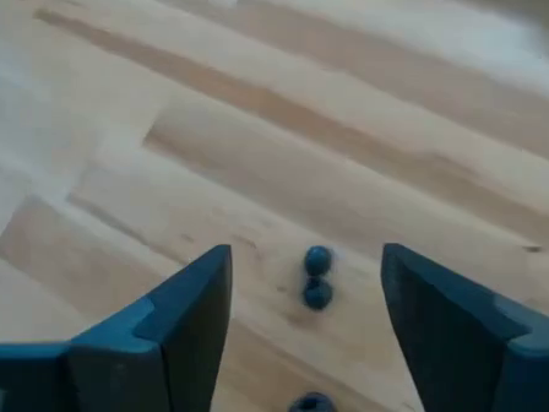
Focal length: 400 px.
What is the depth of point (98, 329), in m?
0.064
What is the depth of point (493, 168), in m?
0.207
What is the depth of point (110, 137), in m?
0.234
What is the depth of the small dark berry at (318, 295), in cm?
18.8
